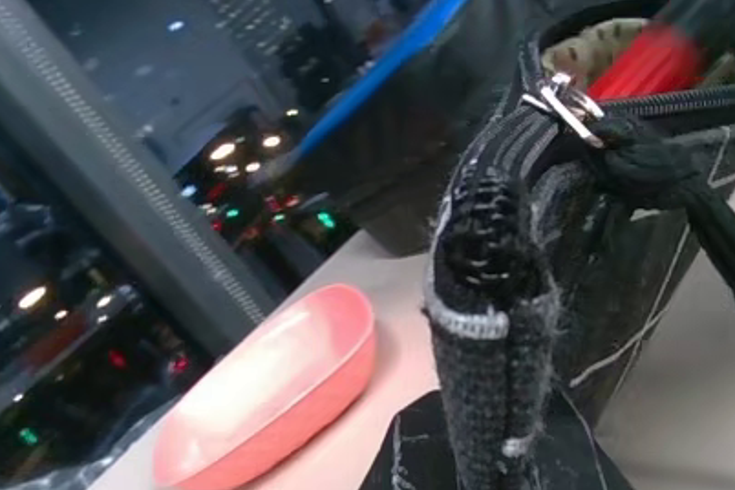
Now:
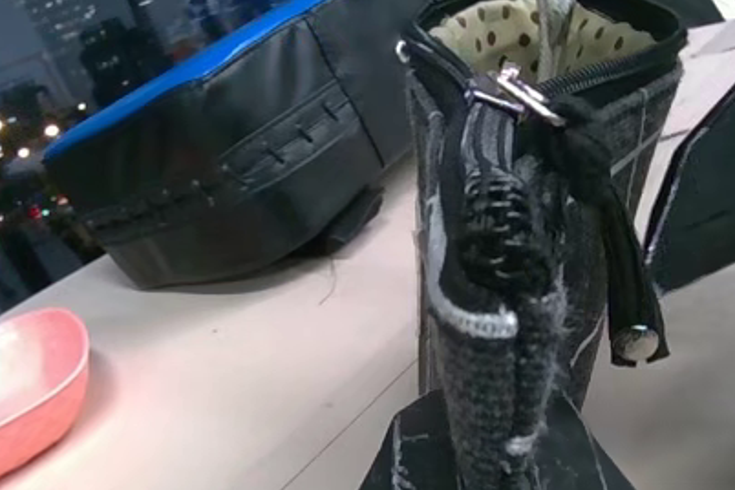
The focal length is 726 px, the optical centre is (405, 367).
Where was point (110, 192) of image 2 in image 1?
[358, 173]
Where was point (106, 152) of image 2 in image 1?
[352, 136]
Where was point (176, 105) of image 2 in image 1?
[408, 75]
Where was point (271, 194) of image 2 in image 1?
hidden
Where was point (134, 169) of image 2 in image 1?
[377, 145]
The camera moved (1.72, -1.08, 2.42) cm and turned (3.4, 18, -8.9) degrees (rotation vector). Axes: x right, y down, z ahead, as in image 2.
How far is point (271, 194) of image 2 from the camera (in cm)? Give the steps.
Match in image 1: hidden, so can't triangulate
Estimated depth ≈ 38.9 cm
